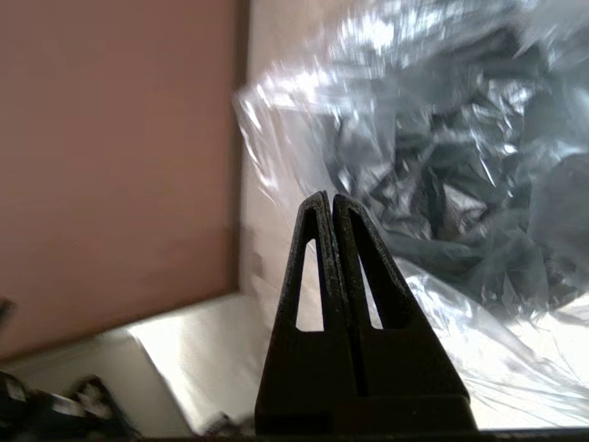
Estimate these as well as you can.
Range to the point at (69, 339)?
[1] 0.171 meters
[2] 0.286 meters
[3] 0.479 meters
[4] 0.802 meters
[4] 0.802 meters

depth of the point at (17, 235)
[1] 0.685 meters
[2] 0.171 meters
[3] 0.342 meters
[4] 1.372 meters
[1] 0.685 meters

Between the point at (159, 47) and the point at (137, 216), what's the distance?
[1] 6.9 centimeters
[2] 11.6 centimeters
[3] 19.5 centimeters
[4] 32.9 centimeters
[4] 32.9 centimeters

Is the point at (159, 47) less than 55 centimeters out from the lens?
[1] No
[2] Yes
[1] No

